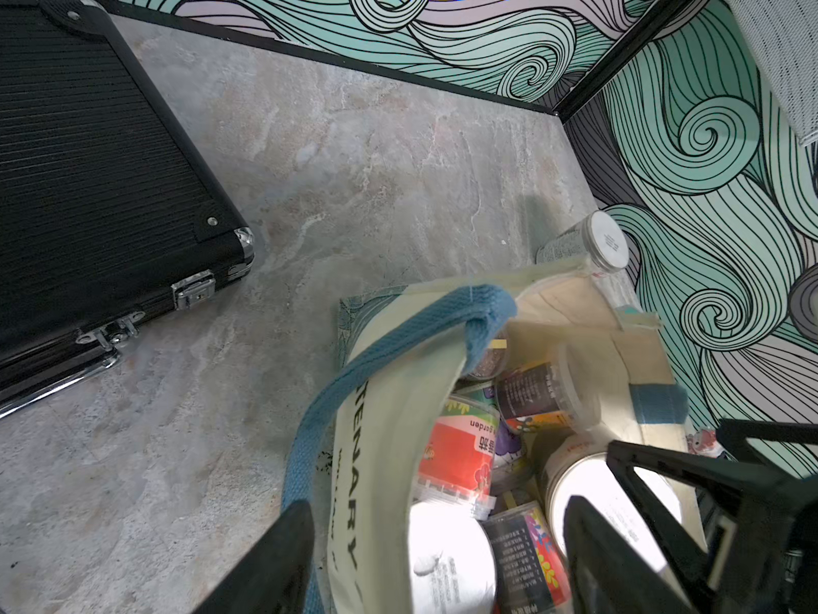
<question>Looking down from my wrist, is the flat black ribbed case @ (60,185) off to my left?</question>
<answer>yes</answer>
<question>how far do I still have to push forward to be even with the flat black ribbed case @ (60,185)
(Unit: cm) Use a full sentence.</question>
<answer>In the pointing direction, the distance still to close between the jaws and the flat black ribbed case @ (60,185) is 16.0 centimetres.</answer>
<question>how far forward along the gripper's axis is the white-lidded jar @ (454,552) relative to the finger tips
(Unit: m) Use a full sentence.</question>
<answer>The forward offset of the white-lidded jar @ (454,552) from the gripper's fingertips along the gripper's axis is 0.070 metres.</answer>
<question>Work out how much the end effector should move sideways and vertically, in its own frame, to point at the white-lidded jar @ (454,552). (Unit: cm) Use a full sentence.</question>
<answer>Aligning the claw with the white-lidded jar @ (454,552) in the tool frame takes 1.0 centimetres to the right and 14.1 centimetres down.</answer>
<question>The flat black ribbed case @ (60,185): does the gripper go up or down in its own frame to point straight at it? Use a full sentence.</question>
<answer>To aim directly at the flat black ribbed case @ (60,185), the end effector must shift, in its own frame, up.</answer>
